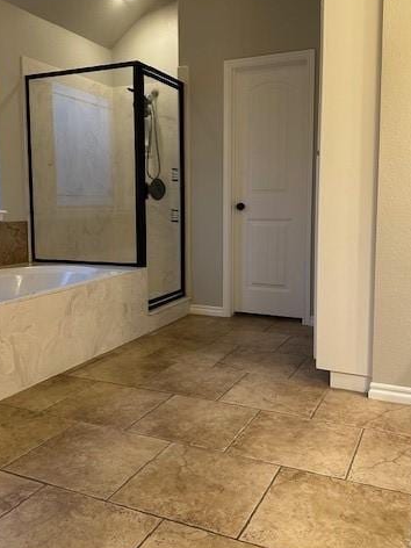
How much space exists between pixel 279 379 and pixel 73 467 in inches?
48.9

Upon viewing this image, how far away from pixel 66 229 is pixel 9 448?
2.18 metres

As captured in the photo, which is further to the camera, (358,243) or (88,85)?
(88,85)

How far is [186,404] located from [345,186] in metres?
1.27

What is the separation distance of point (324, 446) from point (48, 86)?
10.2 ft

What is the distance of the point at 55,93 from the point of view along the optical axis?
12.1ft

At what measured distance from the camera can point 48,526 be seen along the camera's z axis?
4.87 feet

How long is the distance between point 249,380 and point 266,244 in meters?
1.51

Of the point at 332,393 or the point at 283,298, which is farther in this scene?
the point at 283,298

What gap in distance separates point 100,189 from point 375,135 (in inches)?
86.8

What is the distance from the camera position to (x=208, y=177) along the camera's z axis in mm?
3956

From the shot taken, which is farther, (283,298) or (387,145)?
(283,298)

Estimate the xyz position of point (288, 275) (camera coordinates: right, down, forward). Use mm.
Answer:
(640, 10, 3902)

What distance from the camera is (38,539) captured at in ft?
4.70

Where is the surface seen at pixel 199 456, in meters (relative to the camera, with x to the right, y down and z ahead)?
(-0.02, 0.67, 1.88)

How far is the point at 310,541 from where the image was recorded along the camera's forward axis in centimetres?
143

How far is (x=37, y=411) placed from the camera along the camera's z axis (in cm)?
227

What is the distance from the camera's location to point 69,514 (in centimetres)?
154

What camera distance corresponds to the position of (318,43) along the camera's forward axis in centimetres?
349

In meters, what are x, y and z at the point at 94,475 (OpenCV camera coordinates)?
(-0.38, 0.69, 1.76)

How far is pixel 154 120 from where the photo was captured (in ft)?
11.8
